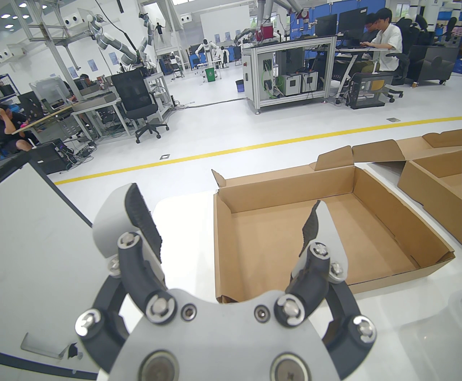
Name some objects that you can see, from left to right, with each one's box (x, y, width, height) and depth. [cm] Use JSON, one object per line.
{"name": "black computer tower", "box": [29, 139, 45, 36], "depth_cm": 244.9}
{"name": "black office chair", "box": [112, 69, 57, 74], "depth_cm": 287.5}
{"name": "black office chair", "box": [171, 64, 13, 16], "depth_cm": 627.5}
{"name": "white desk", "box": [196, 60, 26, 23], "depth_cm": 615.5}
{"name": "green trash bin", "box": [205, 67, 10, 15], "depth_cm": 565.8}
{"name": "open cardboard box", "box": [213, 165, 241, 137], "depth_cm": 38.2}
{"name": "blue trash bin", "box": [236, 80, 8, 13], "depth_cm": 434.3}
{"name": "black computer monitor", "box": [315, 14, 22, 23], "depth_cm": 255.5}
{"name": "white desk", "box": [335, 47, 53, 53], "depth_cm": 235.4}
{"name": "black computer monitor", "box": [338, 7, 29, 32], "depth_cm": 210.9}
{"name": "black computer tower", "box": [347, 72, 46, 37], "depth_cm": 235.8}

